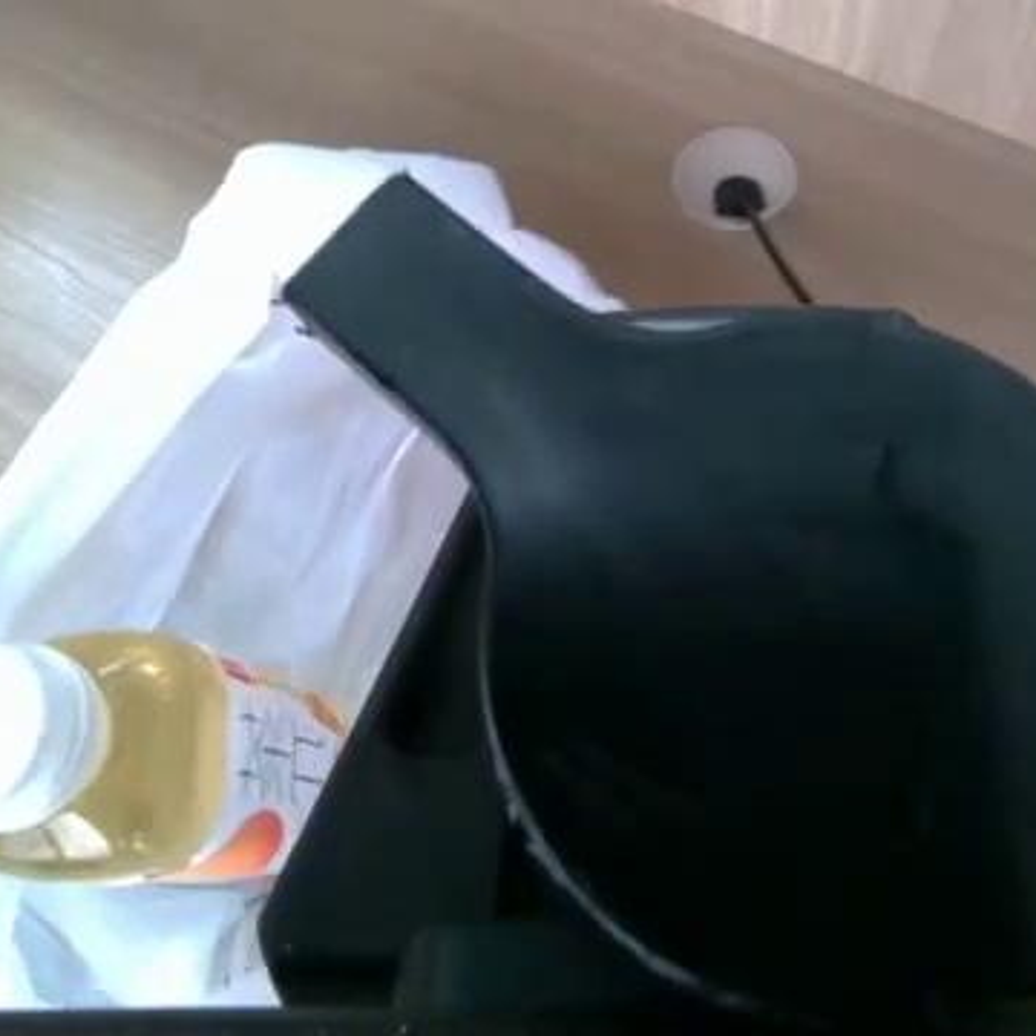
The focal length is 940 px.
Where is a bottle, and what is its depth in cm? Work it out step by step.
Location: (130, 761)
Opposite edges: (112, 634), (112, 882)
Size in pixels = 882 - 634 = 248 px
Real size ≈ 6.0 cm
Depth = focal length · real size / size in pixels = 940 · 6.0 / 248 = 22.7 cm
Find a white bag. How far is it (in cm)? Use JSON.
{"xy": [220, 505], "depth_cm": 39.3}
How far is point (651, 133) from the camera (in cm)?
48.0
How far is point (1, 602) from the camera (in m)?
0.330
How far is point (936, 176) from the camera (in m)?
0.454
